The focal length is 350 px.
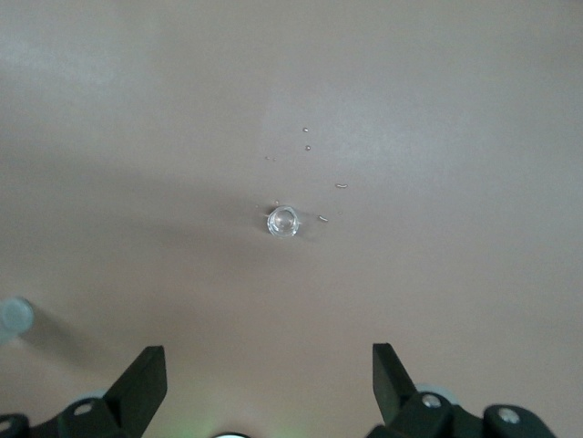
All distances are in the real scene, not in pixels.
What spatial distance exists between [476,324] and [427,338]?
9.7 centimetres

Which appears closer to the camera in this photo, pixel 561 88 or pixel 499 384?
pixel 561 88

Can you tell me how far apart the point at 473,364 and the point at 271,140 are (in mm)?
578

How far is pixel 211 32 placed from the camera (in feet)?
1.939

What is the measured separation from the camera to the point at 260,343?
0.683m

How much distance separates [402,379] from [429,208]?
564 millimetres

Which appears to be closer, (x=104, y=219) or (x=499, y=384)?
(x=104, y=219)

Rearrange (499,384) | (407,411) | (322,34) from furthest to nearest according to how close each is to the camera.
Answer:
1. (499,384)
2. (322,34)
3. (407,411)

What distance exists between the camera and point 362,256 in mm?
652

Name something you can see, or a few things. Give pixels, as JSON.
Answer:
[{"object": "glass cup", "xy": [283, 222]}]

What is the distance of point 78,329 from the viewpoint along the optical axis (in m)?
0.683

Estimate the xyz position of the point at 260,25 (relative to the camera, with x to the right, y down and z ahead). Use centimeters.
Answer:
(-5.6, -32.8, 58.8)

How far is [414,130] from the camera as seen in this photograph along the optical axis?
614 mm

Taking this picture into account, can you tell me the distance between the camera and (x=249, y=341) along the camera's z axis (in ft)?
2.240

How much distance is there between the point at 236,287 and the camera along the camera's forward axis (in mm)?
665

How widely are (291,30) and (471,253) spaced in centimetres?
50.8

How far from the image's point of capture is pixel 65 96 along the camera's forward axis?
613 mm

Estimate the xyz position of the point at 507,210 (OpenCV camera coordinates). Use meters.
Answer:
(0.389, -0.018, 0.635)
